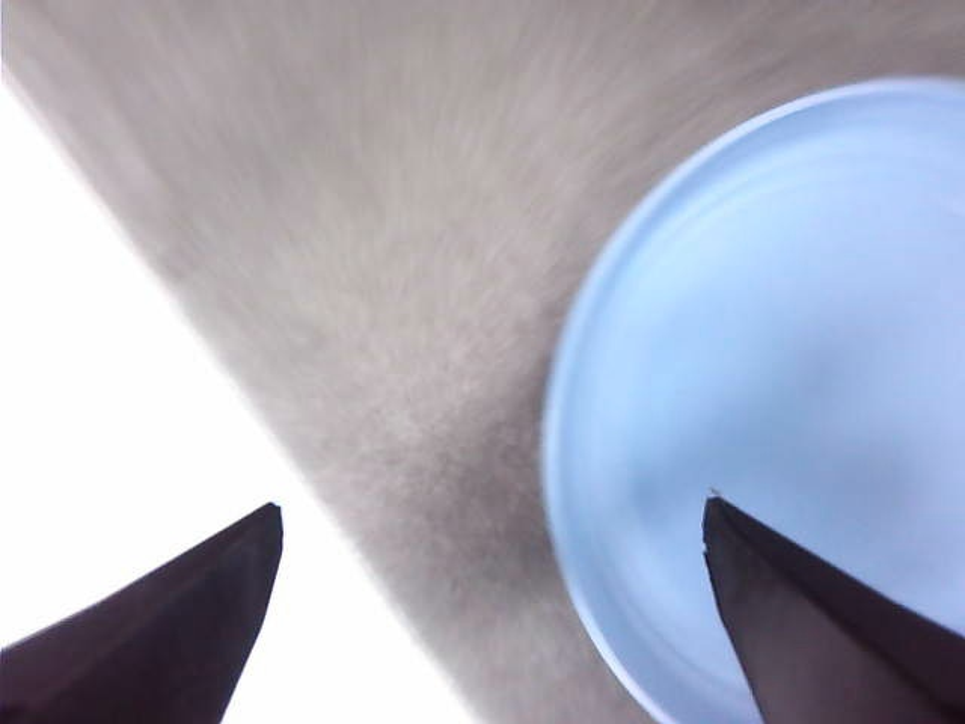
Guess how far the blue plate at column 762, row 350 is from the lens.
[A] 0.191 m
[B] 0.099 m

A

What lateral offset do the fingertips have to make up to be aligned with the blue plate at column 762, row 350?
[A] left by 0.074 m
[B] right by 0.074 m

B

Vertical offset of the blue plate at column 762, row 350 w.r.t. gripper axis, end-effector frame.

up by 0.005 m

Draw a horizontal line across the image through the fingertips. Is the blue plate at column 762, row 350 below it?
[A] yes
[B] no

B

